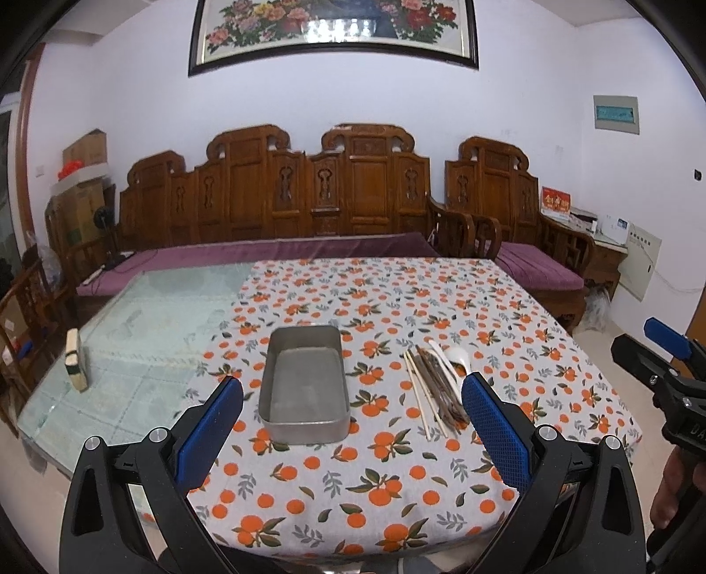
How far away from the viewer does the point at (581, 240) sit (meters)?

1.06 metres

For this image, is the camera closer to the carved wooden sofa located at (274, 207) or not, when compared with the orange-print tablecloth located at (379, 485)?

No

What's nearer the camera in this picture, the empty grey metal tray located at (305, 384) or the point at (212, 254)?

The empty grey metal tray located at (305, 384)

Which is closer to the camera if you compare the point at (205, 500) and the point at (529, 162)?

The point at (205, 500)

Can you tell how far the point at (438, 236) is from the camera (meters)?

1.28 metres

